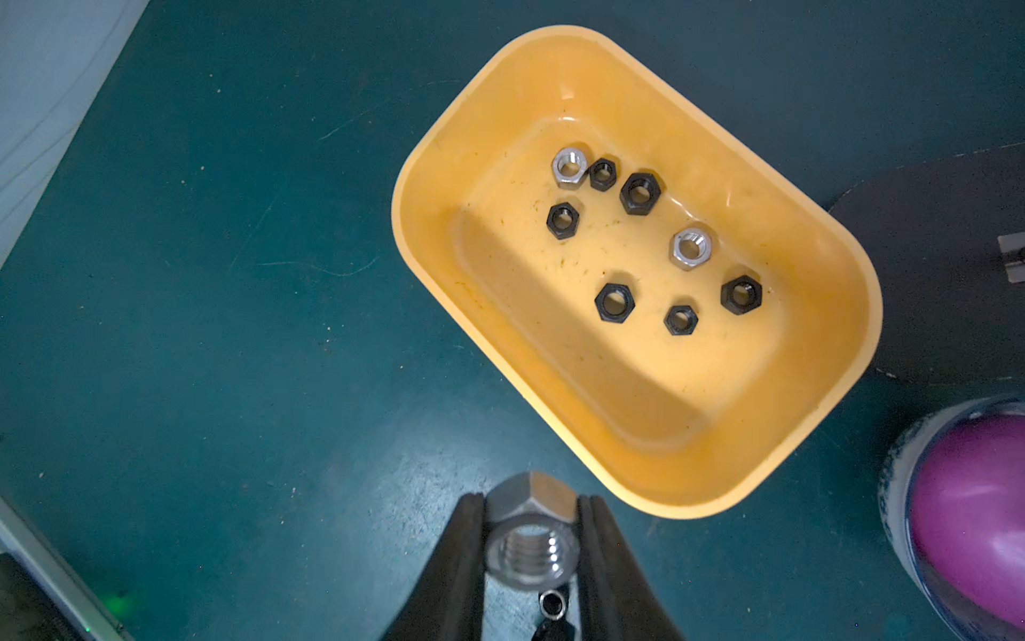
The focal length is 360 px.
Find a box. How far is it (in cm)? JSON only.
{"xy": [820, 266], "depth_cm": 19.5}
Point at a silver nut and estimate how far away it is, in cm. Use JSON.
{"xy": [531, 547], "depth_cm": 8.7}
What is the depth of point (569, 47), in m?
0.208
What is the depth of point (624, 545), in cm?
7.7
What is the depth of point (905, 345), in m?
0.202
